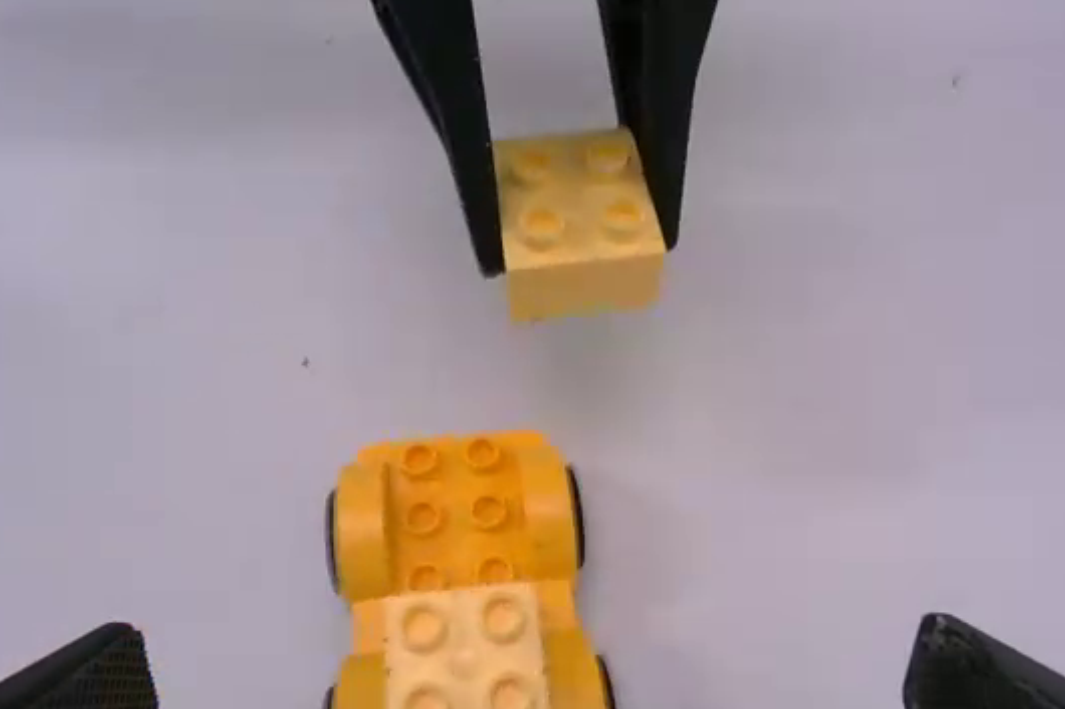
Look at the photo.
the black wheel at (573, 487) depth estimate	19.9 centimetres
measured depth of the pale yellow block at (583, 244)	15.8 centimetres
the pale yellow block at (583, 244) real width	3.1 centimetres
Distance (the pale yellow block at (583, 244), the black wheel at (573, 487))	6.8 centimetres
